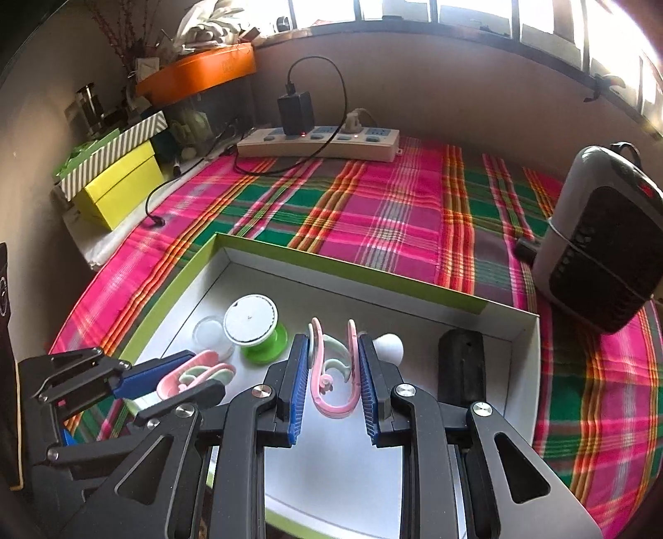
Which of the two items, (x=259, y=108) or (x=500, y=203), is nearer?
(x=500, y=203)

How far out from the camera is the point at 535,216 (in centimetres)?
22.2

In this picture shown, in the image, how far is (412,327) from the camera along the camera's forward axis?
0.157m

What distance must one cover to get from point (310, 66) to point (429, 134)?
0.262 metres

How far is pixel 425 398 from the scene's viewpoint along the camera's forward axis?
0.071 meters

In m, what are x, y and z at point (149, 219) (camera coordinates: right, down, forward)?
(-0.256, -0.083, 0.291)

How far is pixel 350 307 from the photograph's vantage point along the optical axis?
0.173 m

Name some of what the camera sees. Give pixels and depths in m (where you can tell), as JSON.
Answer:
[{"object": "charger", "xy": [296, 114], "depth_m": 0.315}, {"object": "black block", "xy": [462, 369], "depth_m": 0.116}, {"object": "small clear jar", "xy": [211, 330]}]

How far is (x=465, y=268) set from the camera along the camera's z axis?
18.6cm

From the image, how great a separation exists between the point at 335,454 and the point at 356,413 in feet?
0.088

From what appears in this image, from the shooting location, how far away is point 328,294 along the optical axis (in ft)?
0.595

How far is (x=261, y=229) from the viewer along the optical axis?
0.787 feet

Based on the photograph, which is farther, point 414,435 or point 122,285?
point 122,285

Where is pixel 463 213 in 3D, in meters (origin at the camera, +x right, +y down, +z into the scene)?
(0.138, -0.067, 0.231)

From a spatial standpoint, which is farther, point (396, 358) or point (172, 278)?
point (172, 278)

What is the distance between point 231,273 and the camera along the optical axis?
0.205 meters

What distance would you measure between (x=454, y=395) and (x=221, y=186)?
35.3cm

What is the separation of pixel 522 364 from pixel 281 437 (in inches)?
5.47
